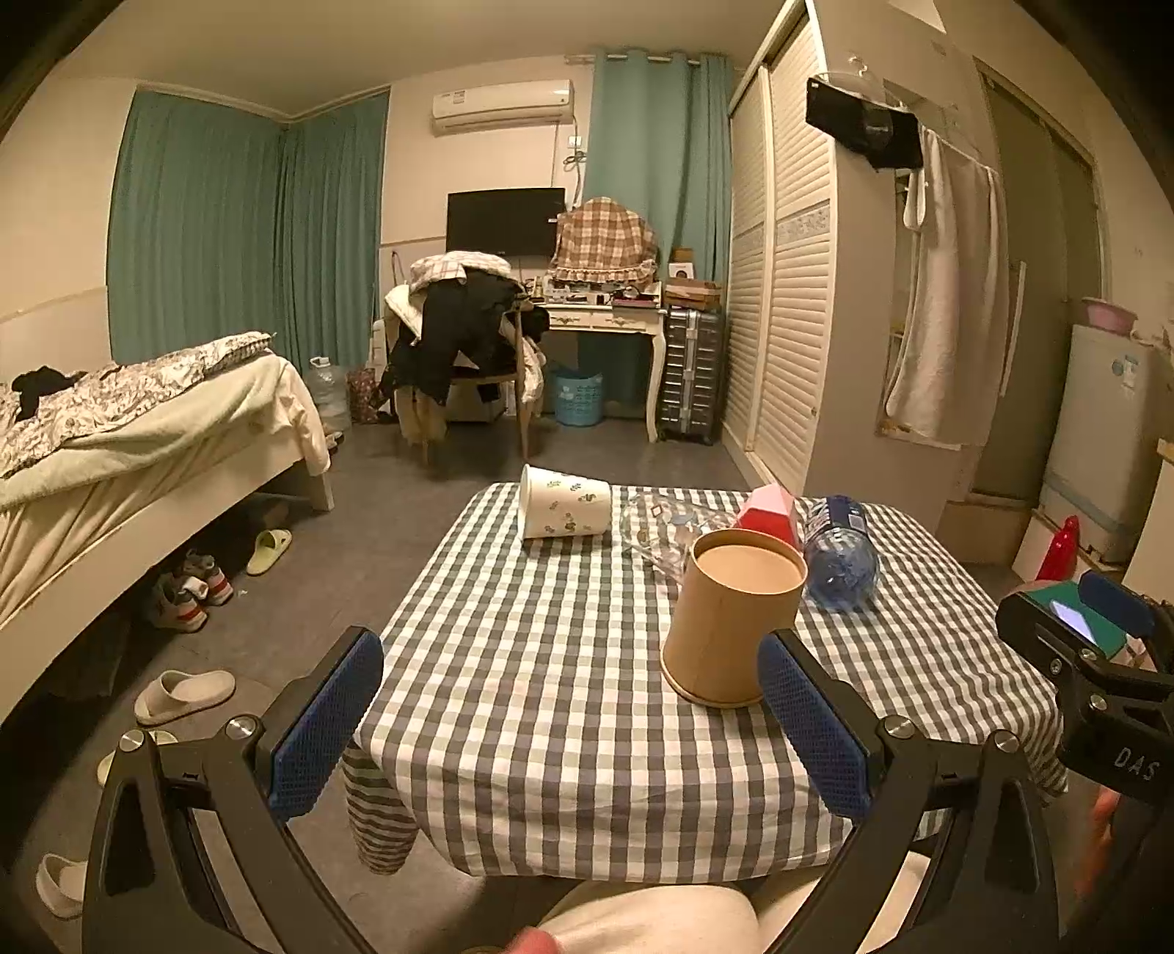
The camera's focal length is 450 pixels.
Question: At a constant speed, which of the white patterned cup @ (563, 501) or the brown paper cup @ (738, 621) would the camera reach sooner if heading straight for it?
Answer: the brown paper cup

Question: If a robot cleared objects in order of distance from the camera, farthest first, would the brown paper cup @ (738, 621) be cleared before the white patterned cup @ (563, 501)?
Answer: no

